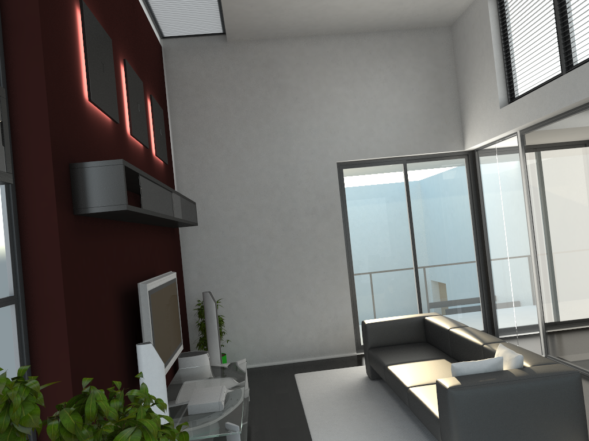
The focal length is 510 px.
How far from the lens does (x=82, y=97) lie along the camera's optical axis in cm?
333

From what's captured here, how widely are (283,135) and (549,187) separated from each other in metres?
3.40

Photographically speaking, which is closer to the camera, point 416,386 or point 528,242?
point 416,386

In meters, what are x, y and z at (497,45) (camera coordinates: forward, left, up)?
(6.18, -2.46, 2.12)

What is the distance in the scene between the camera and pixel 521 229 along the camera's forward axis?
20.4ft

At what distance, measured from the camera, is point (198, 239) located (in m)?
6.96

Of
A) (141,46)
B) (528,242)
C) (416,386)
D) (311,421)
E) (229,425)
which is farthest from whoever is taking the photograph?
(528,242)

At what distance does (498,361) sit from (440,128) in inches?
174

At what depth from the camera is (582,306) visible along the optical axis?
17.0 ft

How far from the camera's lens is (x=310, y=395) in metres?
5.46

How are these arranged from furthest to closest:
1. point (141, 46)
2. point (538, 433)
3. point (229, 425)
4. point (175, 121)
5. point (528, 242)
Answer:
point (175, 121) > point (528, 242) > point (141, 46) > point (229, 425) > point (538, 433)

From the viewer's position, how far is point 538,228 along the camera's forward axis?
5.86 metres

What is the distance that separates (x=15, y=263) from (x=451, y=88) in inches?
248

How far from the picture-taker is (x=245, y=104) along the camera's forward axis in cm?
707

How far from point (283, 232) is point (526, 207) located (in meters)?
3.08

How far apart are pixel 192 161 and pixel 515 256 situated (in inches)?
174

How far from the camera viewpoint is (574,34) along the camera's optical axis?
193 inches

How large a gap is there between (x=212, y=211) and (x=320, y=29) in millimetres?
2894

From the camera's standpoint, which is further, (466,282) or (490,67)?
(466,282)

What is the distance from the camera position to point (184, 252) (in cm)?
693

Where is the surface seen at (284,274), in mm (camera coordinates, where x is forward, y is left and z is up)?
(7022, 139, -740)

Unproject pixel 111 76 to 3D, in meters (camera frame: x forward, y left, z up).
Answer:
(3.91, 1.41, 1.11)

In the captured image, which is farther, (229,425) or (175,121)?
(175,121)
